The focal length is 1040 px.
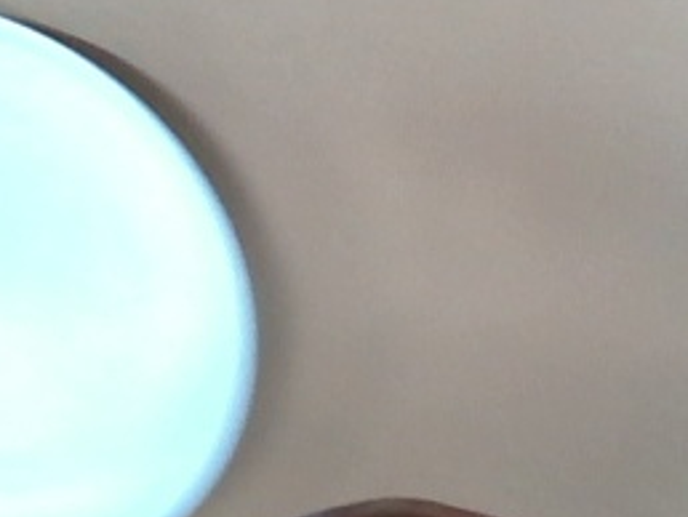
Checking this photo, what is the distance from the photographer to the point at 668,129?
32.5 cm

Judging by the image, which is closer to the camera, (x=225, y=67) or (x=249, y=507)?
(x=225, y=67)

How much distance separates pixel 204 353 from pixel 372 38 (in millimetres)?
115

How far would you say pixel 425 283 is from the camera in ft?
1.131

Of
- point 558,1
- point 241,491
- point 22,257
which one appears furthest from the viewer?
point 241,491

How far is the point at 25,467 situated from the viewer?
36.6 cm

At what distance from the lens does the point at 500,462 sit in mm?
363

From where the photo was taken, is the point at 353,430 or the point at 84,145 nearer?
the point at 84,145

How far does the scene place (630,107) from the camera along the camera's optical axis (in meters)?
0.324

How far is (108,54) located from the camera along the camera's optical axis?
32.8 centimetres

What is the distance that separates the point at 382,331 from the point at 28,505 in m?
0.141

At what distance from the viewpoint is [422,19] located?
0.319 metres

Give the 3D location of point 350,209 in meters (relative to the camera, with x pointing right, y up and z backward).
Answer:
(0.002, 0.016, -0.338)

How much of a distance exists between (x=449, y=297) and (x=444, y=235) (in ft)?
0.070

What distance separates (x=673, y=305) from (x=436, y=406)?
0.088 m

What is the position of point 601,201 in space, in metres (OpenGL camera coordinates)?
(0.083, 0.018, -0.333)

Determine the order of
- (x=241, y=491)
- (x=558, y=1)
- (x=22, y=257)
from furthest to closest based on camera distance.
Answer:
1. (x=241, y=491)
2. (x=22, y=257)
3. (x=558, y=1)

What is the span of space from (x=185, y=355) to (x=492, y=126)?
0.411 ft

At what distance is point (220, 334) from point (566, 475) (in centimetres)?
13.4

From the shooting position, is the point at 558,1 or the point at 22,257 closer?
the point at 558,1

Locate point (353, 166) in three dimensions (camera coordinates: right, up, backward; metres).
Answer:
(0.003, 0.029, -0.334)

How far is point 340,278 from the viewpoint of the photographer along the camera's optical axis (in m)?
0.346

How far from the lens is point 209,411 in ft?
1.127
